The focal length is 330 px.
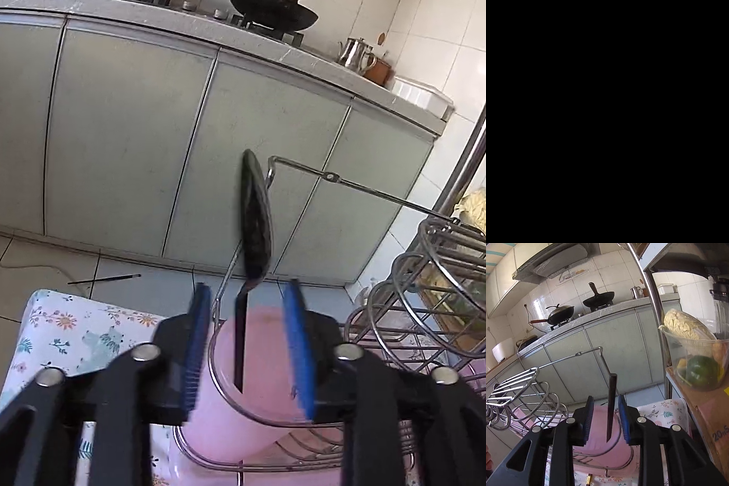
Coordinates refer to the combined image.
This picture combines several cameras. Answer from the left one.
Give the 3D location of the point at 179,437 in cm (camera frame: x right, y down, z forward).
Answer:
(-4.4, 13.6, 19.5)

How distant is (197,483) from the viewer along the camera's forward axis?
7.32 inches

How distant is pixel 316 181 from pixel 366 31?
2.809ft

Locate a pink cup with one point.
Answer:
(224, 423)

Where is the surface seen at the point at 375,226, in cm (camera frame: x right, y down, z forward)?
(48.5, -5.3, 112.2)

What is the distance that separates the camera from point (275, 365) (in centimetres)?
14.2

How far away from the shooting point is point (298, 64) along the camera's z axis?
721 mm

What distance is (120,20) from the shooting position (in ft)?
1.89

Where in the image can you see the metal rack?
(479, 282)

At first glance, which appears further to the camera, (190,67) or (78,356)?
(190,67)

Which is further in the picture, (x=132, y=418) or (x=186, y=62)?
(x=186, y=62)

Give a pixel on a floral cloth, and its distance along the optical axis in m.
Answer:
[61, 335], 0.262 m

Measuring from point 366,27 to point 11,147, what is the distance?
1474mm

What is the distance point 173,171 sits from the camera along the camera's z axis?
0.86 m

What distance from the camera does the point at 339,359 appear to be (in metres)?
0.08

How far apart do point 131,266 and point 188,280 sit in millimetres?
203

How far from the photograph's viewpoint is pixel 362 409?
60 millimetres

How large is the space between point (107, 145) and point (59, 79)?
223 millimetres

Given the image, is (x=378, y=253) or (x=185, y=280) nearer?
(x=185, y=280)

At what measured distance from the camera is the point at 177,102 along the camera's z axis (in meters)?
0.74

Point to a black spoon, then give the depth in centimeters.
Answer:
[255,224], 12.3 centimeters
